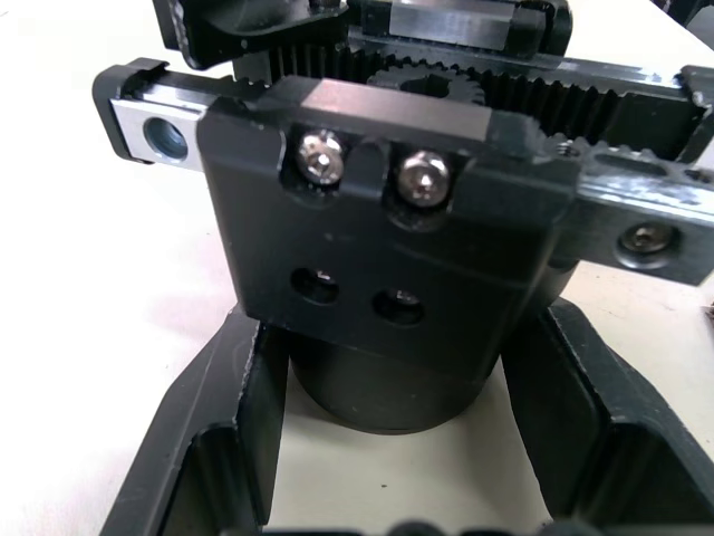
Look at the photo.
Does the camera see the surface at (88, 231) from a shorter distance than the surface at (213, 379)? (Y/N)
N.
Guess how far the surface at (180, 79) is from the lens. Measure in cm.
6.3
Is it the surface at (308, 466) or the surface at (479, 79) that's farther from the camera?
surface at (308, 466)
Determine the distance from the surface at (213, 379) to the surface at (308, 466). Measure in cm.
3.3
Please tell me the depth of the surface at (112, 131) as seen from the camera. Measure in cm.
6.5
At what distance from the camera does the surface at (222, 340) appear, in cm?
7.0
